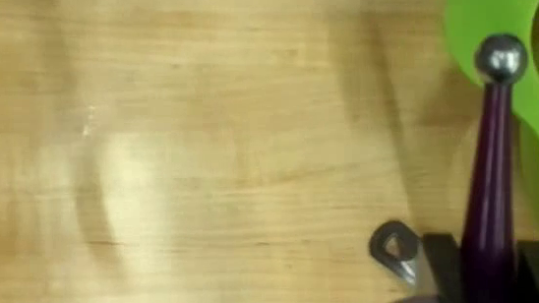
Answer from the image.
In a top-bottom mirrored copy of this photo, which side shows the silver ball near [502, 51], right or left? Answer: right
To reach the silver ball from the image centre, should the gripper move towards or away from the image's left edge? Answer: away from
